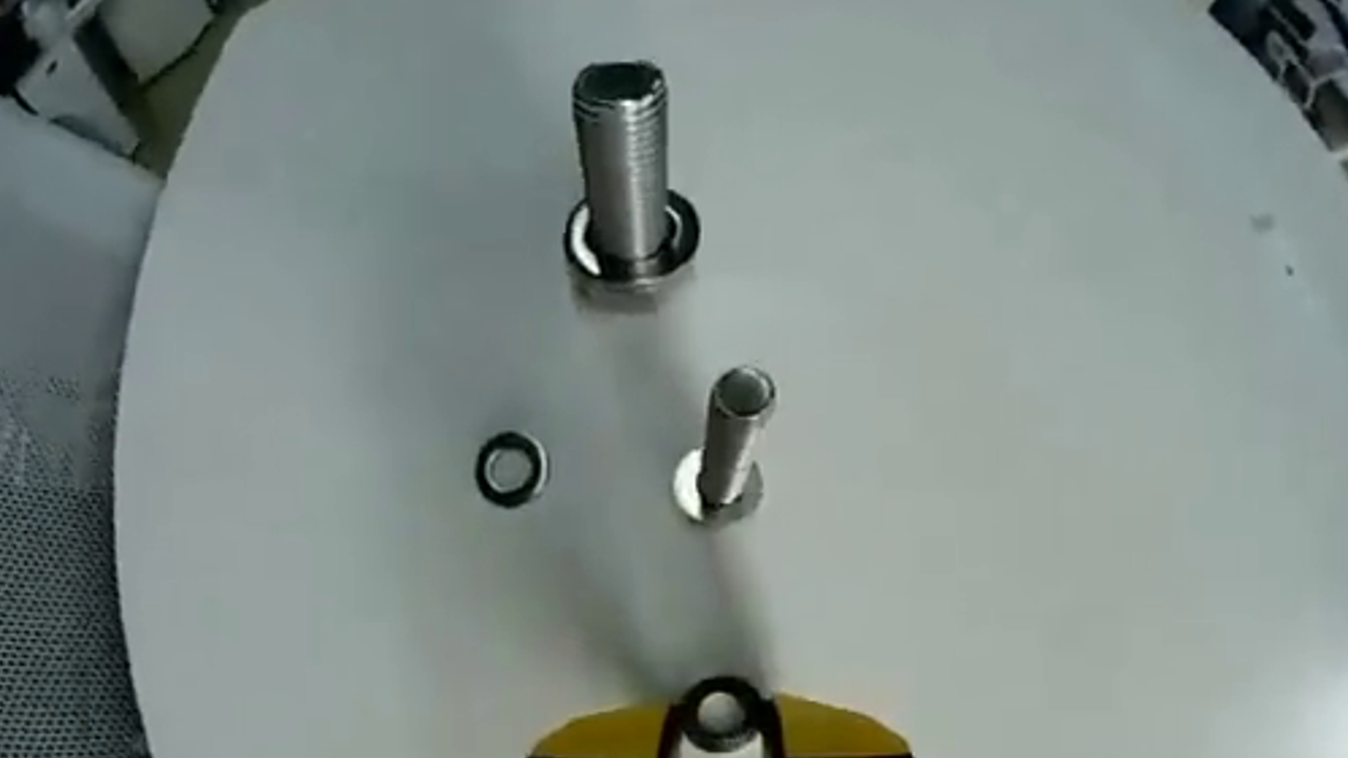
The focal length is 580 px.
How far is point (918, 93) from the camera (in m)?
0.197
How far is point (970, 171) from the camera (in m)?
0.182
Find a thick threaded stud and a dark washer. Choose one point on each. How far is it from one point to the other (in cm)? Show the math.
Thick threaded stud: at (623, 166), depth ~ 10.9 cm
Dark washer: at (510, 466), depth ~ 13.8 cm
Gap in the image plane ~ 7.1 cm
Depth gap = 13.8 - 10.9 = 2.9 cm
Total distance = sqrt(gap in the image plane**2 + depth gap**2) = sqrt(7.1**2 + 2.9**2) = 7.7 cm
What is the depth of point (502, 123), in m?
0.177
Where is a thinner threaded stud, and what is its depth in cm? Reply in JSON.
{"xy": [734, 439], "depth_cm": 9.2}
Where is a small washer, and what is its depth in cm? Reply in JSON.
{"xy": [724, 713], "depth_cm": 12.2}
